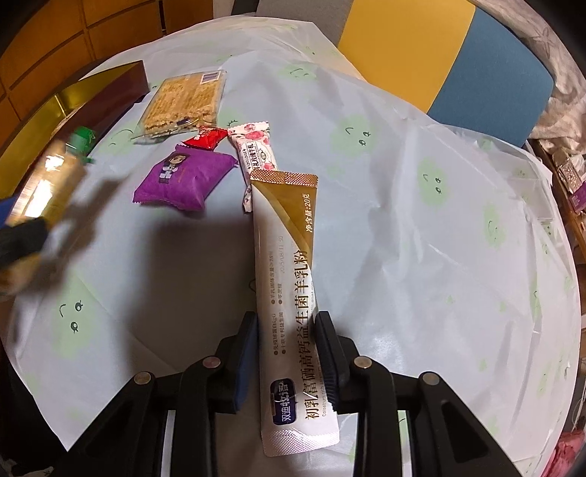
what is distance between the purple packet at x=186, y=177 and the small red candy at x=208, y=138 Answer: About 5.5 cm
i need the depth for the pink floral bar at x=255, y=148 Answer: About 16.2 cm
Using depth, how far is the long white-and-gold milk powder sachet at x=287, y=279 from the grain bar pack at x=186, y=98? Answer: About 19.3 cm
